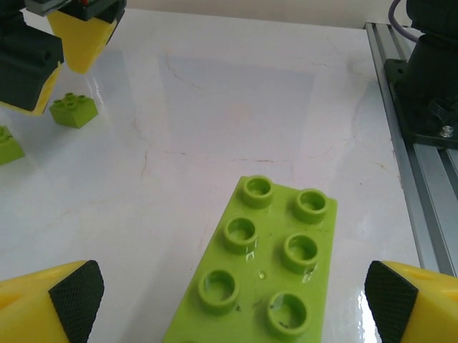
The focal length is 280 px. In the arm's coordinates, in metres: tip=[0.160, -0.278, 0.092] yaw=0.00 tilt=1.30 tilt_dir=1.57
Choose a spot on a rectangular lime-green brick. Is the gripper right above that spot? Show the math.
Rectangular lime-green brick: pixel (261, 274)
Spot straight below the gripper: (234, 275)
Gap right in the picture ~ 0.007 m
Gap up in the picture ~ -0.011 m
Picture right, in the arm's axes = (cos(yaw), sin(yaw)) = (cos(0.00), sin(0.00)) = (1.000, 0.000)
Picture up, in the arm's axes = (-sin(yaw), cos(yaw)) = (0.000, 1.000)
Move = gap right * picture right + gap up * picture up = 0.007 * (1.000, 0.000) + (-0.011) * (0.000, 1.000) = (0.007, -0.011) m
New position = tip + move = (0.160, -0.278) + (0.007, -0.011) = (0.167, -0.289) m
Distance to move = sqrt(0.007**2 + (-0.011)**2) = 0.013 m
Lined up (within 0.02 m)? 0.013 < 0.02, so yes
